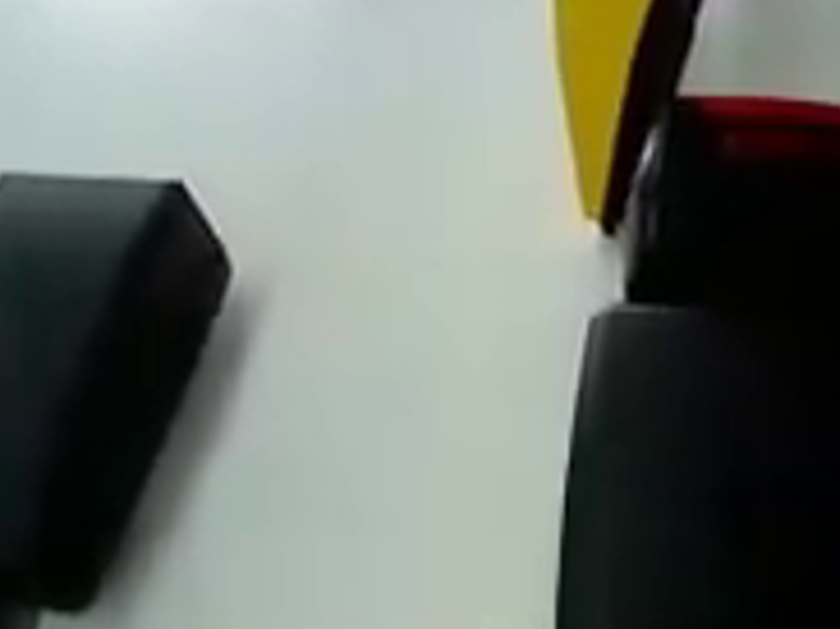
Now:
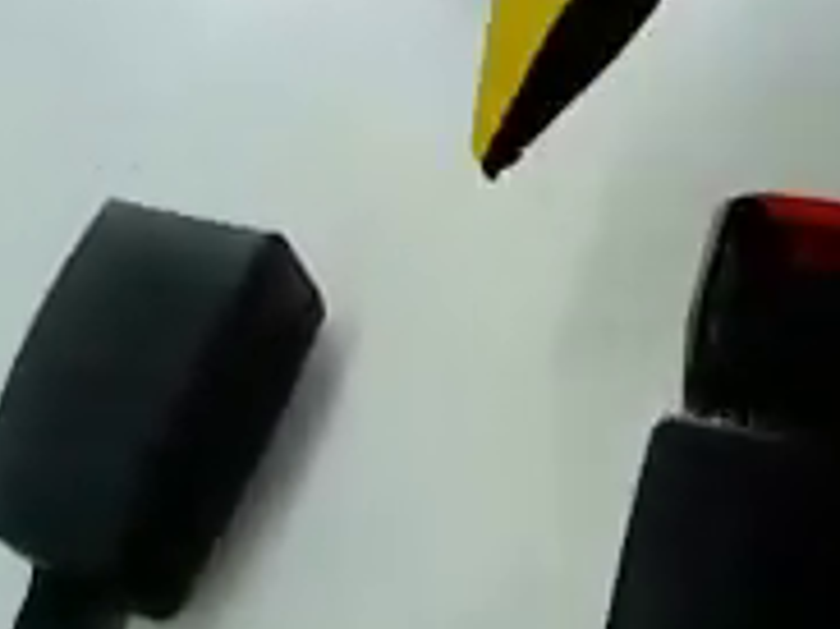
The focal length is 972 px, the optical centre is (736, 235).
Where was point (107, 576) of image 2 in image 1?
[20, 567]
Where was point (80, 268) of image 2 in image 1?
out of view
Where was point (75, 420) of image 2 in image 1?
out of view
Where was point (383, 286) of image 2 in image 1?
[291, 231]
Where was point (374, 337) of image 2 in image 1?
[285, 298]
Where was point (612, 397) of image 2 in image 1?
[544, 330]
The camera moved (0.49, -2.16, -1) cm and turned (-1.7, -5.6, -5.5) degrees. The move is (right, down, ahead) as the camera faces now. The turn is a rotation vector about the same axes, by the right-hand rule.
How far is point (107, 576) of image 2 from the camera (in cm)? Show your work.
Same point in image 1: (20, 567)
Lens distortion: too large to triangulate
Depth by eye ≈ 13.3 cm
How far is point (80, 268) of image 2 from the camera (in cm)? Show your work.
Same point in image 1: out of view, so can't triangulate
Depth by eye ≈ 15.9 cm
